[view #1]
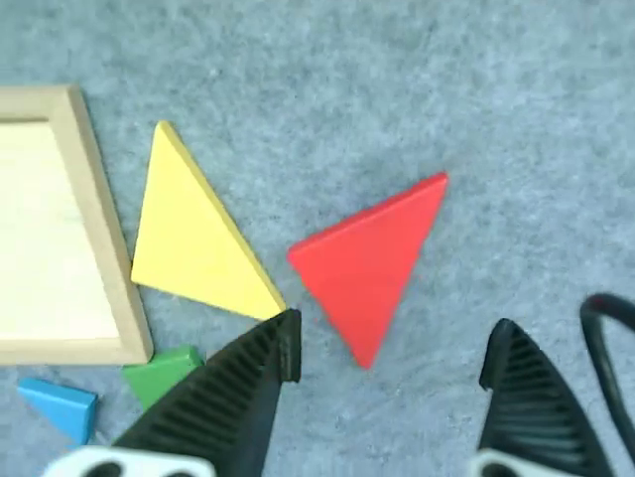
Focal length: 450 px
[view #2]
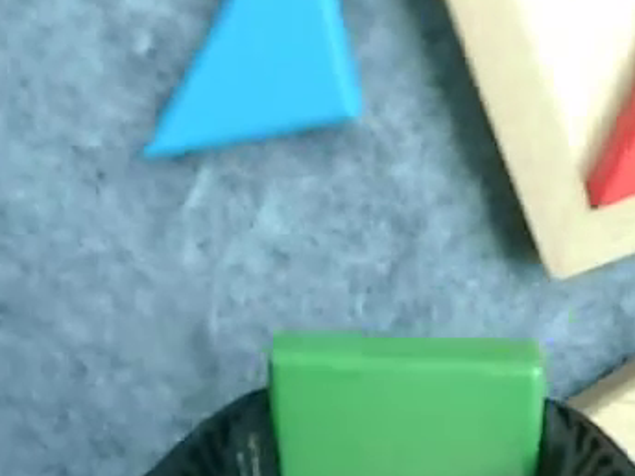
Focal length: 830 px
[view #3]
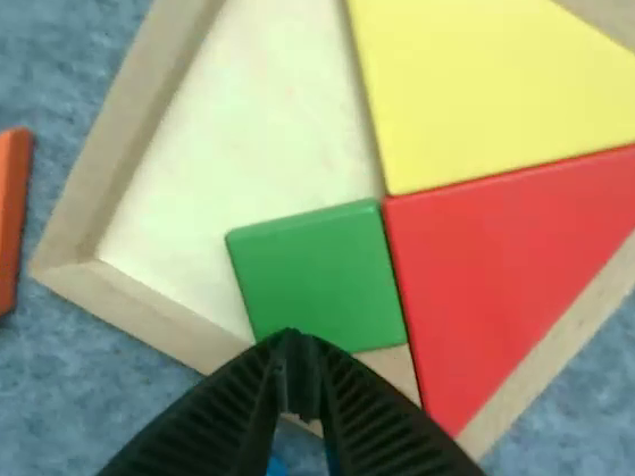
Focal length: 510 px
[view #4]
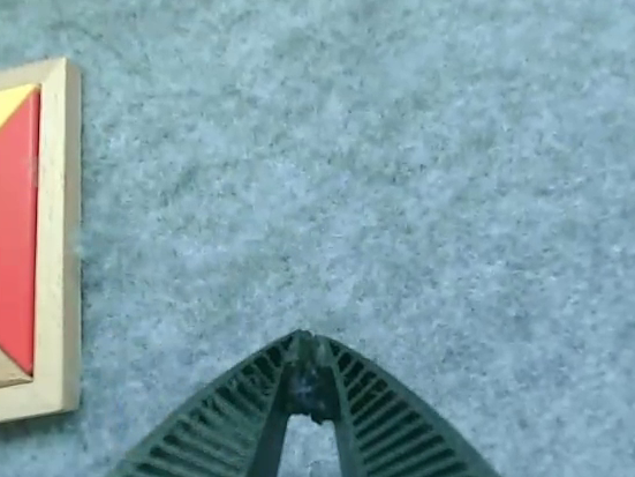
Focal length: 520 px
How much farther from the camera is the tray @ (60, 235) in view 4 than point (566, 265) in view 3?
6 cm
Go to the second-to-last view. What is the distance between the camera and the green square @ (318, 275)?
12 cm
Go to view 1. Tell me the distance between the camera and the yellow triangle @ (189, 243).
17 cm
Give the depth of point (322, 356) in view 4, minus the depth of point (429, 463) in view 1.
-12 cm
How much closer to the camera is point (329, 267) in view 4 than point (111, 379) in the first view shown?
6 cm
